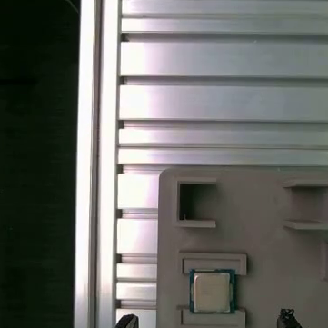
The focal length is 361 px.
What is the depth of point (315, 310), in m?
0.310
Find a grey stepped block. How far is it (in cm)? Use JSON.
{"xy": [278, 264], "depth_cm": 31.2}
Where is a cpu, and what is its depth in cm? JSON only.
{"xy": [211, 290], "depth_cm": 29.8}
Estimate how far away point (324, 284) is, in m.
0.311
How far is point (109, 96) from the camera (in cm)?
32.5
